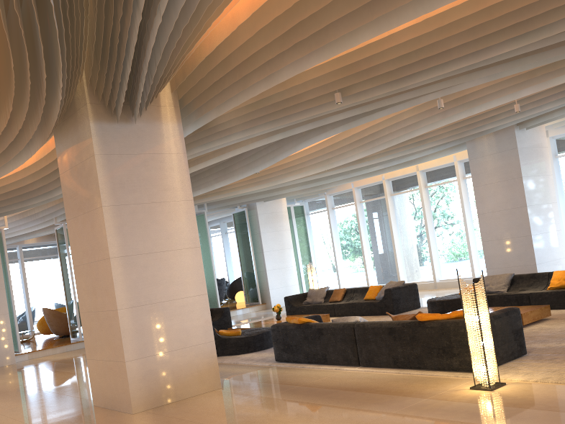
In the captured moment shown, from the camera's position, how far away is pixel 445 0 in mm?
5547

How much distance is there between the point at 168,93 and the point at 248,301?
1377 centimetres

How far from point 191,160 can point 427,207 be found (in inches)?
343

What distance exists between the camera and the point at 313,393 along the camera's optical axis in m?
7.11

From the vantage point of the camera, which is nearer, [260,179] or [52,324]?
[260,179]

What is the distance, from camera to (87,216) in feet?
26.5

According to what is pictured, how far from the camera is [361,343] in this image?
8.09 metres

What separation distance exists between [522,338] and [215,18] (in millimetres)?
4859

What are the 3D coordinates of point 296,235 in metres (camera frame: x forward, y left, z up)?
(22.39, -0.48, -0.81)

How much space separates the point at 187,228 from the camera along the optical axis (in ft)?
27.4

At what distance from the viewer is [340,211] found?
21739 millimetres

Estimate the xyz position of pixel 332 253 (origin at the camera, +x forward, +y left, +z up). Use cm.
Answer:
(2220, -173, -144)

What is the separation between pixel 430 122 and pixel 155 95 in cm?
566

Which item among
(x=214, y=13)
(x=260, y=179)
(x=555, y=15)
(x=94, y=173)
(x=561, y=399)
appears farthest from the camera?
(x=260, y=179)

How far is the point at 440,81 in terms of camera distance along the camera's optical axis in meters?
8.64

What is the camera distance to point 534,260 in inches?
523

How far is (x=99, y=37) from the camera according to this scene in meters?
6.32

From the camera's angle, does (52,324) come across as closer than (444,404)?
No

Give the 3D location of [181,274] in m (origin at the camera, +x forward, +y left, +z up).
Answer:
(8.20, 1.29, -0.81)

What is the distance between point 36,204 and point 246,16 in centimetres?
946

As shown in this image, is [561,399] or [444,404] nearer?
[561,399]

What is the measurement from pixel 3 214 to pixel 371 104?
31.7ft

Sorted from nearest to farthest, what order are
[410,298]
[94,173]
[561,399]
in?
[561,399] → [94,173] → [410,298]
